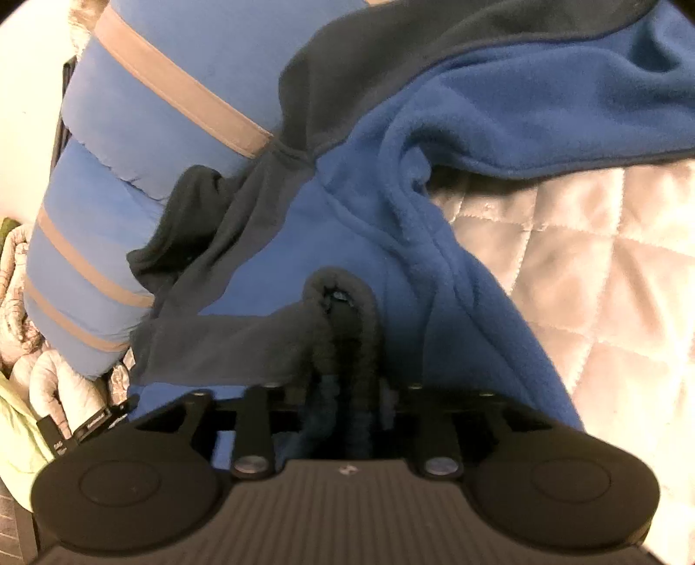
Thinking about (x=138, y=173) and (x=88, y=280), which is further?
(x=88, y=280)

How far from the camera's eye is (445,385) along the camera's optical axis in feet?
0.36

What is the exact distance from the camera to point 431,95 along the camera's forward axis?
0.415 ft

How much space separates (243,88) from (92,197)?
30.4cm

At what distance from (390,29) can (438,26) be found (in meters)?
0.03

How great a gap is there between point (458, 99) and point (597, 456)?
0.15 metres

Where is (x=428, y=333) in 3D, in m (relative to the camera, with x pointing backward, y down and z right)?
(-0.123, 0.016, 0.033)

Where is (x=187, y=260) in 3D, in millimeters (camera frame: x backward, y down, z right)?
(-349, -38, -186)

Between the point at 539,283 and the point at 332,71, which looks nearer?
the point at 539,283

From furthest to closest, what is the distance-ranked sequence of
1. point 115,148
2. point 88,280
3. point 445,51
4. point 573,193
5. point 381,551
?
point 88,280 → point 115,148 → point 445,51 → point 573,193 → point 381,551

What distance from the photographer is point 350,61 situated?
0.17 meters

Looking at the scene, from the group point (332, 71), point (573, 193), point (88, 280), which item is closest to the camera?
point (573, 193)

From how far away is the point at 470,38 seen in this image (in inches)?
4.97

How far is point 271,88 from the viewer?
0.28 m

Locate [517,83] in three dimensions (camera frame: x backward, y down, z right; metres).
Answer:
(-0.113, -0.100, 0.083)

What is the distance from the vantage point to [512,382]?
0.10 m

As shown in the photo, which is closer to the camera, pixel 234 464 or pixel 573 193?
pixel 234 464

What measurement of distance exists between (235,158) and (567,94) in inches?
13.50

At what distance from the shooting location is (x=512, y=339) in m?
0.10

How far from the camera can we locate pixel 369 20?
156 mm

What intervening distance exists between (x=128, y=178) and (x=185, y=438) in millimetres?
438

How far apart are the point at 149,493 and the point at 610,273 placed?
0.16 metres

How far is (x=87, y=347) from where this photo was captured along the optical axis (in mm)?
554
